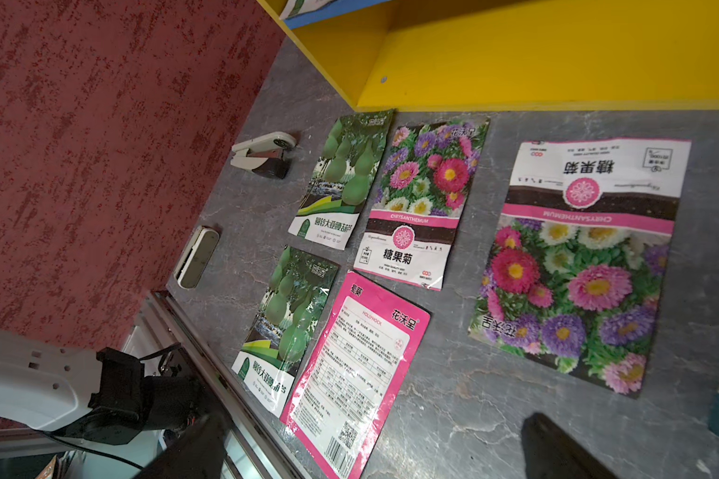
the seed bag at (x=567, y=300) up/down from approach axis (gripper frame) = 45 millimetres down
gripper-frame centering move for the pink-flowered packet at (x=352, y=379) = 16 millimetres to the left and 159 millimetres down
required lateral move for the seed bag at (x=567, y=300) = right
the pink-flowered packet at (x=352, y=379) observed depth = 319 millimetres
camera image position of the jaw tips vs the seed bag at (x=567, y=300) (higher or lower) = lower
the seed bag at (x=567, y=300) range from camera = 233 millimetres
